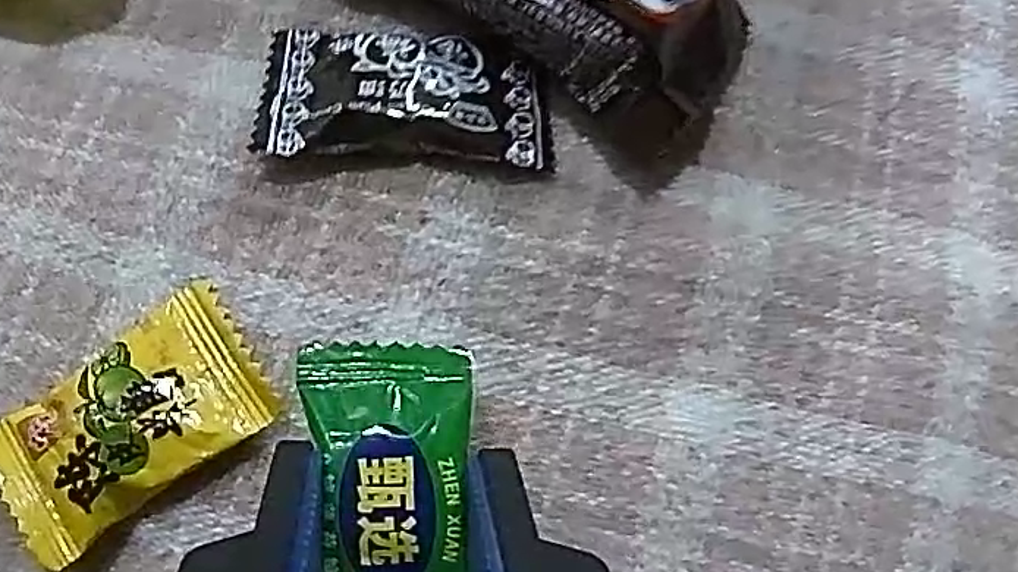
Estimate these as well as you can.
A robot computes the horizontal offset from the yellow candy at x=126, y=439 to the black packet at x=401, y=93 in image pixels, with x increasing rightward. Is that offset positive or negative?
Positive.
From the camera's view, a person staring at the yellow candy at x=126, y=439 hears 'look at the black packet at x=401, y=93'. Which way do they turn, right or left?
Right.
